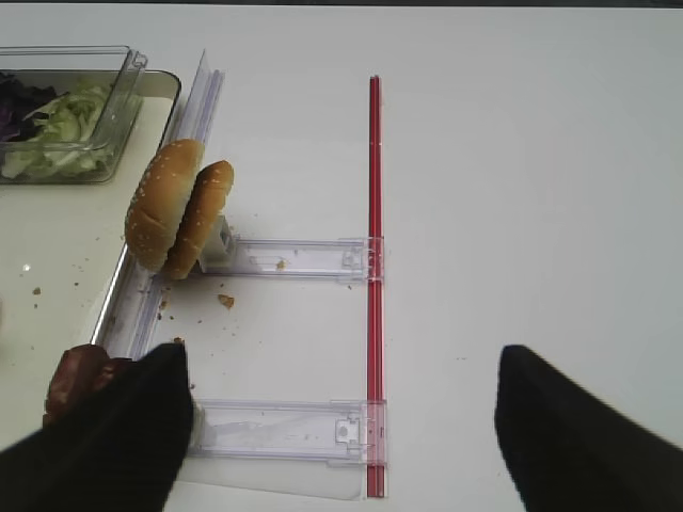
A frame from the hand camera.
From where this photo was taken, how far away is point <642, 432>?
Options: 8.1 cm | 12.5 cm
8.1 cm

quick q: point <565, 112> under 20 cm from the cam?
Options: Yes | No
No

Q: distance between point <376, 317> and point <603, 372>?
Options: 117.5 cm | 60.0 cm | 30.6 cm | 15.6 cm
15.6 cm

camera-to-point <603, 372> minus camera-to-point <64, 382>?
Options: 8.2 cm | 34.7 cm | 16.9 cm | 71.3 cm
8.2 cm

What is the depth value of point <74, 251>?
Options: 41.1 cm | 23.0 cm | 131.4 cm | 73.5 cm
41.1 cm

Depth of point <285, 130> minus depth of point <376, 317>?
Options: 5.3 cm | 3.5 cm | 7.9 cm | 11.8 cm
11.8 cm

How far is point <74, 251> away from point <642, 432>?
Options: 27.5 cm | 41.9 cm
41.9 cm

